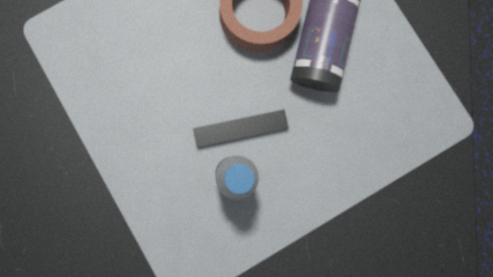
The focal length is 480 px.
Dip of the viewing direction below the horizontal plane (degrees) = 85
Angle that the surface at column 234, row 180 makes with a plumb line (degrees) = 90
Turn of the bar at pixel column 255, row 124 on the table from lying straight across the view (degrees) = 12
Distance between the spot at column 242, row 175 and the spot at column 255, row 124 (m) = 0.16
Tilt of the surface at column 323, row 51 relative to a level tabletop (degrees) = 8
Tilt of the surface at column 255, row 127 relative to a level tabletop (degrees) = 0
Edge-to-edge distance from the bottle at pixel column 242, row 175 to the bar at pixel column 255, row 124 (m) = 0.02
